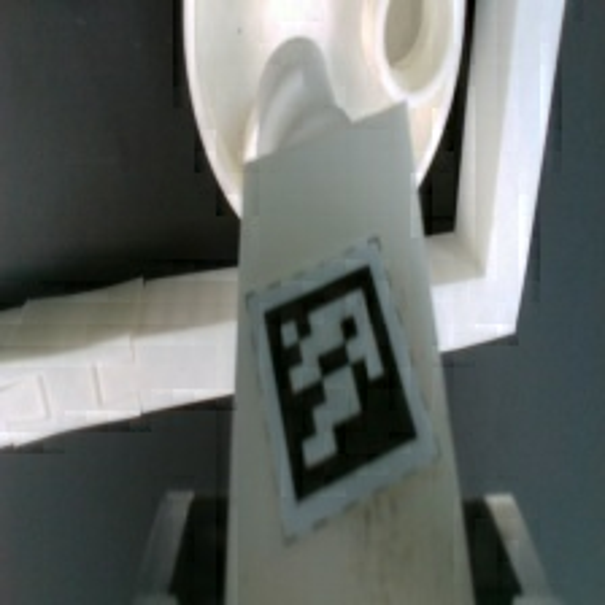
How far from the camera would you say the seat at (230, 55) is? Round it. 7 inches
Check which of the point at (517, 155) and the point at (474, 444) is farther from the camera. the point at (474, 444)
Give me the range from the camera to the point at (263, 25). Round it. 7 inches
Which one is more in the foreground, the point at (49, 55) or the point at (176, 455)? the point at (49, 55)
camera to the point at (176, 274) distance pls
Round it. 8 inches
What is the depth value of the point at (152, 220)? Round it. 7 inches
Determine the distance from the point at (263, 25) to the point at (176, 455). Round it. 5 inches
